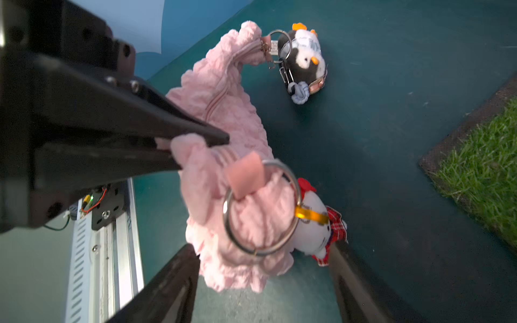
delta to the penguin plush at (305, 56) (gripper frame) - 6.7cm to the right / 8.9cm up / 23.9cm forward
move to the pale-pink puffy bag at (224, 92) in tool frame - 3.6cm to the left / 5.8cm up / 12.8cm forward
